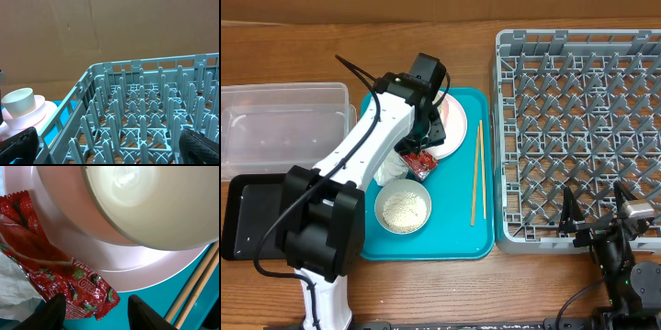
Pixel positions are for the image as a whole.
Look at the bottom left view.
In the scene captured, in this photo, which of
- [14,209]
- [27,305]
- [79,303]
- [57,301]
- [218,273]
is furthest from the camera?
[218,273]

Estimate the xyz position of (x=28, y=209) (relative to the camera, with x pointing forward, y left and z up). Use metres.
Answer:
(0.109, 0.062, 0.029)

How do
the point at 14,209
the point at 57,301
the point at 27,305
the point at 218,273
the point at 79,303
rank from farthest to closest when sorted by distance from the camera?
the point at 218,273 → the point at 27,305 → the point at 79,303 → the point at 14,209 → the point at 57,301

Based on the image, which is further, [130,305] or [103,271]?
[103,271]

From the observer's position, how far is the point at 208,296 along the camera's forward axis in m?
0.184

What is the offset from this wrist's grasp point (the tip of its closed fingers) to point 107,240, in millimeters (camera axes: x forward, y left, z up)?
(1, -7, 39)

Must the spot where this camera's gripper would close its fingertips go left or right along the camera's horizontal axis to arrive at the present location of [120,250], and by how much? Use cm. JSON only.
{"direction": "right", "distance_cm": 2.0}

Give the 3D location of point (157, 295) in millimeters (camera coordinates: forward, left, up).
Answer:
(183, -58, -58)

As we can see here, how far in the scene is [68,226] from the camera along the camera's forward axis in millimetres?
136

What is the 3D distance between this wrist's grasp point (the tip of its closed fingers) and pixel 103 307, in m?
0.051

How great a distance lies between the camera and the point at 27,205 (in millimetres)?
109

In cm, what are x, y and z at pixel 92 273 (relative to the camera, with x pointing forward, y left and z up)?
(12.5, 1.5, -2.1)

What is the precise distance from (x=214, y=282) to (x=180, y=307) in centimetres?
5.0

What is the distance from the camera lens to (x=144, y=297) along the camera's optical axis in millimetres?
182

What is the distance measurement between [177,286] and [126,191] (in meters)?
0.127

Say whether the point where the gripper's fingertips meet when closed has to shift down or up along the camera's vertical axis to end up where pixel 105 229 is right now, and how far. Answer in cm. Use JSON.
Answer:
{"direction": "up", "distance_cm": 4.6}

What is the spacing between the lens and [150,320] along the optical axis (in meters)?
0.063

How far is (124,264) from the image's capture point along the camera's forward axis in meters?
0.157

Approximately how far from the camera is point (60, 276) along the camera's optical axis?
4.28 inches

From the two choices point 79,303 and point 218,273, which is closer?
point 79,303

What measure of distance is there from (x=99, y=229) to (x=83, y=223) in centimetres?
1.1

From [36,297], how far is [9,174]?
4.28 inches

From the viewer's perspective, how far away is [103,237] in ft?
0.314

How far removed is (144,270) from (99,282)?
0.053 m

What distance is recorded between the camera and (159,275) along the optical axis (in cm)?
15.5

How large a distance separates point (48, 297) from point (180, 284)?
5.91 inches

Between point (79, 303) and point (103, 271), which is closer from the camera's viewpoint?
point (79, 303)
